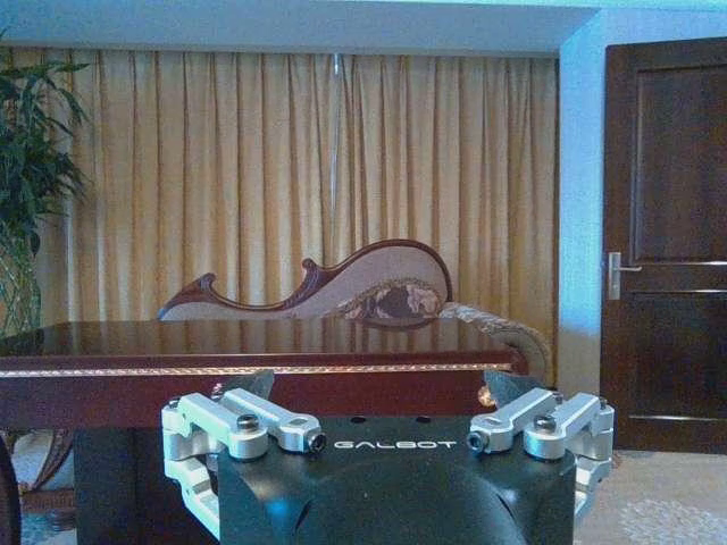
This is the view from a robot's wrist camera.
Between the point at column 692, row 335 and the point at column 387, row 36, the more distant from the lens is the point at column 387, row 36.
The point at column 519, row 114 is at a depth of 3.06 metres.
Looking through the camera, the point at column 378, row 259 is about 2.48 metres away.
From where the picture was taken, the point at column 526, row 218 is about 3.09 metres away.
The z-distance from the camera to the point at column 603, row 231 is 2.17 metres.
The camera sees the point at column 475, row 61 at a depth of 3.03 metres.
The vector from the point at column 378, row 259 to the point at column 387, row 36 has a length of 1.32 metres.
